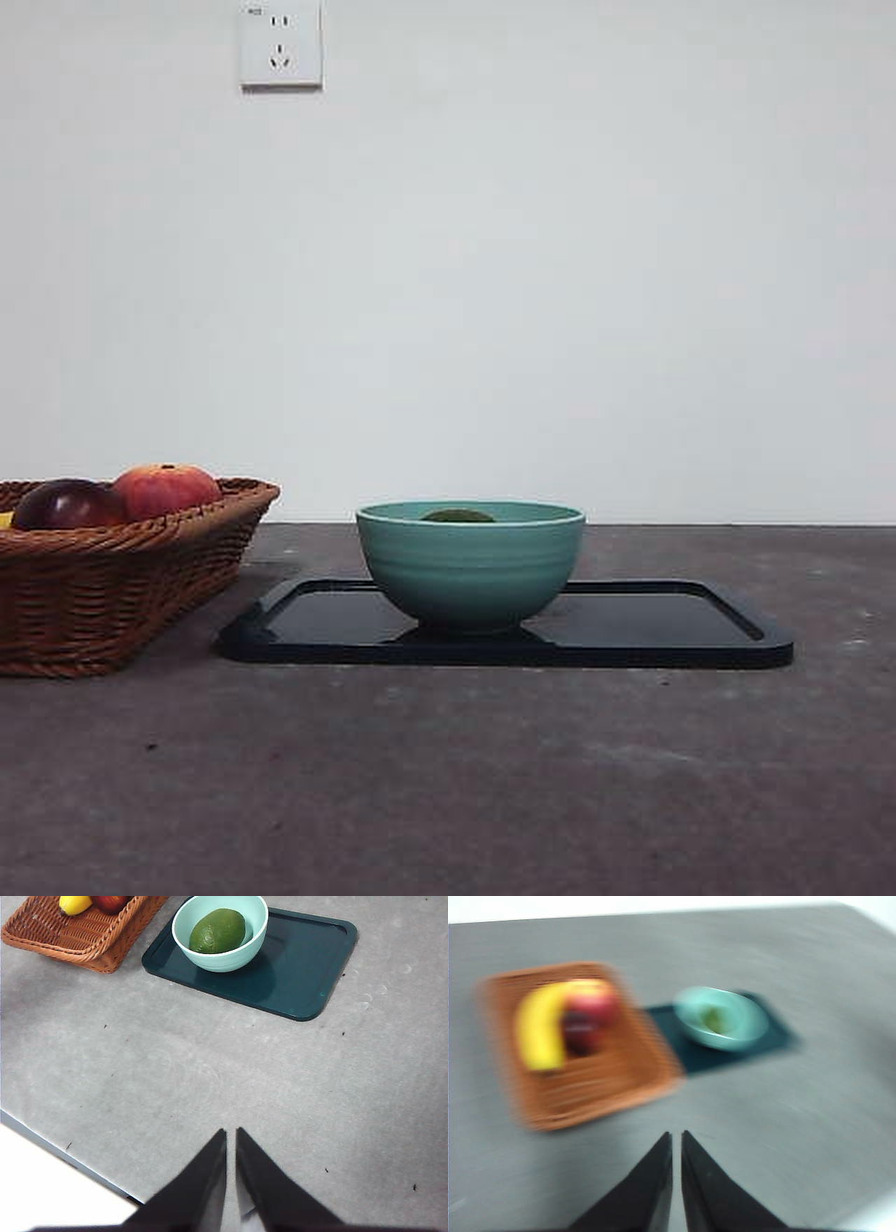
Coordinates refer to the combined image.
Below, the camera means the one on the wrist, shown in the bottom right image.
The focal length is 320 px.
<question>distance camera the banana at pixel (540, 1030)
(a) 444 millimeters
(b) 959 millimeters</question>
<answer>a</answer>
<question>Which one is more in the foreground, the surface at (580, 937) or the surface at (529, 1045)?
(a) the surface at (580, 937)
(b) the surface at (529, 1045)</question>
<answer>b</answer>
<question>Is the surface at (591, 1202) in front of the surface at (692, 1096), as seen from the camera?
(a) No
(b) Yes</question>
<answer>b</answer>
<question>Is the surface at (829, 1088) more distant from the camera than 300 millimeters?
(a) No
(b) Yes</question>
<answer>b</answer>
